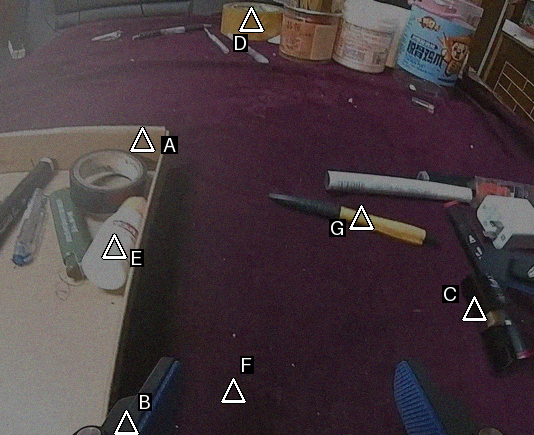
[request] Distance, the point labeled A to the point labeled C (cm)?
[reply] 26.5
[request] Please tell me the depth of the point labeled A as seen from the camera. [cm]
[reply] 25.0
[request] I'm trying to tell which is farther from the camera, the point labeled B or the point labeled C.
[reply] point labeled C
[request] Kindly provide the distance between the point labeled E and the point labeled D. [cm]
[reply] 48.2
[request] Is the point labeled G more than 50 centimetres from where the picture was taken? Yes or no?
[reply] no
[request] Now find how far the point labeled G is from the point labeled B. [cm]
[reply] 21.3
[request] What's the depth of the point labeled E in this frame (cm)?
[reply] 18.1
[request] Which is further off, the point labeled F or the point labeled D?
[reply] point labeled D
